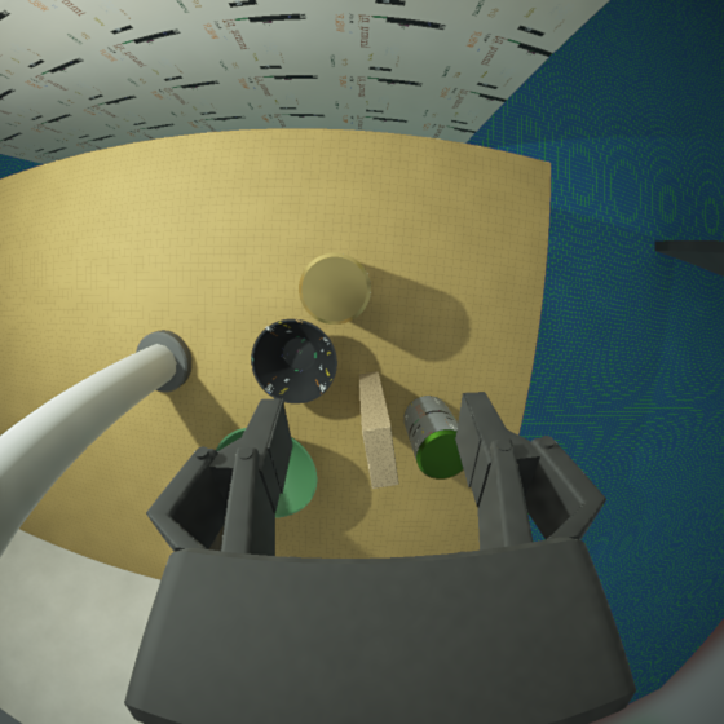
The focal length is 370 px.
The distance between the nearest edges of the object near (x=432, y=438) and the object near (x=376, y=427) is 2.7 centimeters.
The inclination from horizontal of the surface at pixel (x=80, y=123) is 90 degrees.
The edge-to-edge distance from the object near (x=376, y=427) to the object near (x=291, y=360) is 3.2 centimeters.
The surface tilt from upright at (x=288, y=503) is 27 degrees.
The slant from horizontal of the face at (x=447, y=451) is 0 degrees.
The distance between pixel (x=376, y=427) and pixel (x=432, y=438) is 9.8 centimeters.
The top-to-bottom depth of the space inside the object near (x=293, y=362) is 4.8 centimeters.
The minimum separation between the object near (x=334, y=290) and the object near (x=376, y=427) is 8.6 centimeters.
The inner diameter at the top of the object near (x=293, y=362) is 10.1 centimeters.
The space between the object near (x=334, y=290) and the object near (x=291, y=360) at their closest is 1.4 centimeters.
